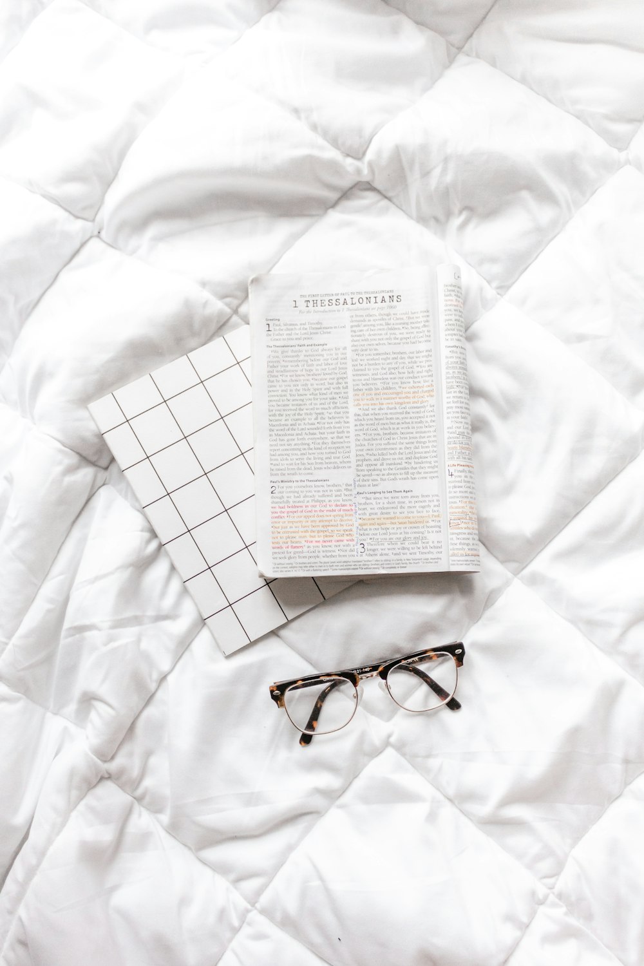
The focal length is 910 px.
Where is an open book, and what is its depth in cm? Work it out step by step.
Position in the image: (363, 424)
Edge pixels: (354, 274), (369, 572)
Span in the image = sqrt((369 - 354)**2 + (572 - 274)**2) = 298 px
Physical span ~ 21.9 cm
Distance = focal length * physical span / span in the image = 910 * 21.9 / 298 = 66.9 cm
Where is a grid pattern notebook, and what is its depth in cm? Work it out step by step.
Position in the image: (205, 485)
Edge pixels: (164, 366), (257, 635)
Span in the image = sqrt((257 - 164)**2 + (635 - 366)**2) = 285 px
Physical span ~ 20.9 cm
Distance = focal length * physical span / span in the image = 910 * 20.9 / 285 = 66.7 cm
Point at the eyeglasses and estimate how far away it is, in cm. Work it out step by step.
Position in the image: (395, 675)
Edge pixels: (279, 706), (460, 666)
Span in the image = sqrt((460 - 279)**2 + (706 - 666)**2) = 185 px
Physical span ~ 13.0 cm
Distance = focal length * physical span / span in the image = 910 * 13.0 / 185 = 63.9 cm
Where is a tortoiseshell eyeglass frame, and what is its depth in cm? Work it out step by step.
Position in the image: (366, 673)
Edge pixels: (277, 704), (460, 664)
Span in the image = sqrt((460 - 277)**2 + (704 - 664)**2) = 187 px
Physical span ~ 13.1 cm
Distance = focal length * physical span / span in the image = 910 * 13.1 / 187 = 63.7 cm
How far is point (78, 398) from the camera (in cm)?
67.2
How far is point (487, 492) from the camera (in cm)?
67.0
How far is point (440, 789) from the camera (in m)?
0.62
